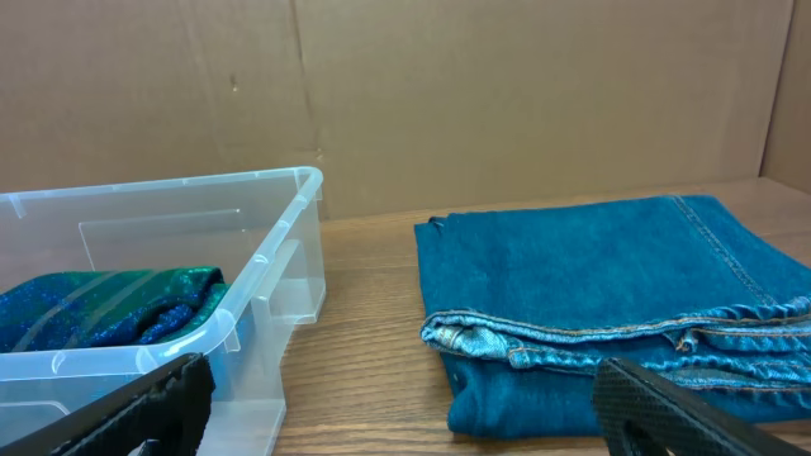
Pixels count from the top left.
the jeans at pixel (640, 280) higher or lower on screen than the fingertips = higher
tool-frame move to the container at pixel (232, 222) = left by 7.4 inches, then down by 4.4 inches, then forward by 13.3 inches
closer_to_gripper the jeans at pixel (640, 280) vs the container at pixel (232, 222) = the jeans
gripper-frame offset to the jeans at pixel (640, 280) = right by 7.6 inches, then down by 4.2 inches, then forward by 8.4 inches
